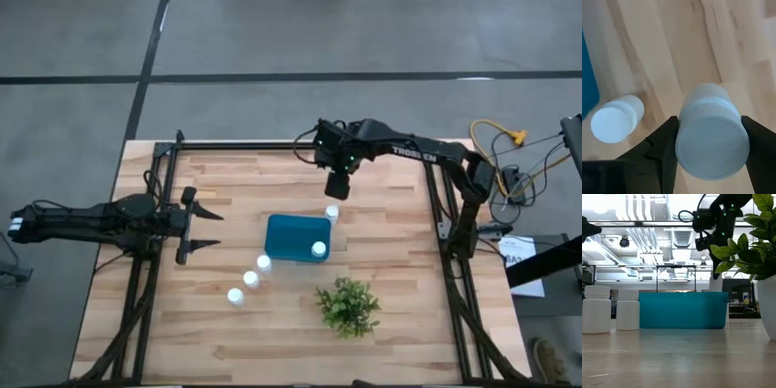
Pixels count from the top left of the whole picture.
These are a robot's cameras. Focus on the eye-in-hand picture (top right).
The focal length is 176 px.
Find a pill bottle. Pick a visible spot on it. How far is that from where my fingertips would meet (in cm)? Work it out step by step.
Where the fingertips would meet: at (713, 125), depth: about 10.9 cm
Pill bottle: at (712, 141), depth: about 8.6 cm
Ahead = object depth - fingertip depth = 8.6 - 10.9 = -2.3 cm
Right of the fingertips: about -0.3 cm
Down from the fingertips: about 0.4 cm
Straight-line distance = sqrt(ahead^2 + right^2 + down^2) = sqrt((-2.3)^2 + (-0.3)^2 + 0.4^2) = 2.4 cm
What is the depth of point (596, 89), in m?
0.22
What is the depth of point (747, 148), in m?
0.09
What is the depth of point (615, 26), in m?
0.22
